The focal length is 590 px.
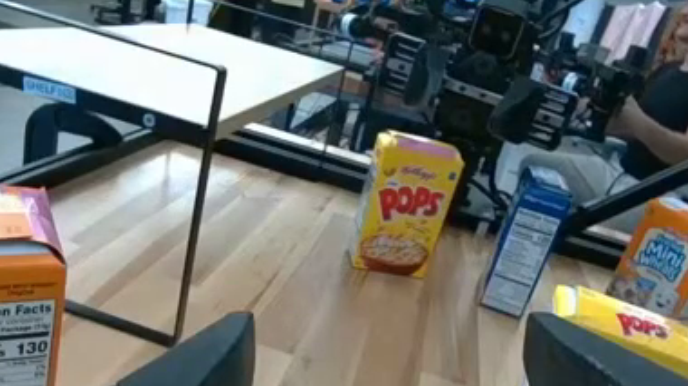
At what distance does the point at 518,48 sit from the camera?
0.550m

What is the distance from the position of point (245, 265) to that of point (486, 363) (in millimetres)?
214

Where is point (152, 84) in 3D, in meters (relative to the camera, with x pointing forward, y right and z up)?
(0.381, -0.122, 0.069)

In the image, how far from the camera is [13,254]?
20.4 cm

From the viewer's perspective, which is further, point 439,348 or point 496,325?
point 496,325

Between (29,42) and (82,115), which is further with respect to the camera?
(82,115)

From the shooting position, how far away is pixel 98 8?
145.49 inches

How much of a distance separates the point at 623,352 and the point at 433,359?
1.191 ft

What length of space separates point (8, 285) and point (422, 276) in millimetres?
413

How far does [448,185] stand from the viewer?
0.530m

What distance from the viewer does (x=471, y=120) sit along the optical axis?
571 millimetres

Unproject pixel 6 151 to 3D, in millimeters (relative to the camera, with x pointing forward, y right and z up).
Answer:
(2828, -1626, 197)

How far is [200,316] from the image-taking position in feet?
1.353

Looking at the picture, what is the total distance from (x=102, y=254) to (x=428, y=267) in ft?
1.012

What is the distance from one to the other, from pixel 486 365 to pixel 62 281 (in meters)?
0.331

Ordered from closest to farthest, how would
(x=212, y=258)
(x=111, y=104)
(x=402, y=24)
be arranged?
1. (x=111, y=104)
2. (x=212, y=258)
3. (x=402, y=24)

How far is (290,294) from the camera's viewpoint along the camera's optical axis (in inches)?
18.58

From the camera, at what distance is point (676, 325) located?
0.281 m

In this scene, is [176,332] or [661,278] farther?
[661,278]

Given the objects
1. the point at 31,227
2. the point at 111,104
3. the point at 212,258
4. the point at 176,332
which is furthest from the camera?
the point at 212,258

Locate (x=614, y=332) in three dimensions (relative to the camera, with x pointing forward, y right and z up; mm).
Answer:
(268, 126, -65)

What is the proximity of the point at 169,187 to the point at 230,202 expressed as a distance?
0.216ft

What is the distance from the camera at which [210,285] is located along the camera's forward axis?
17.98 inches
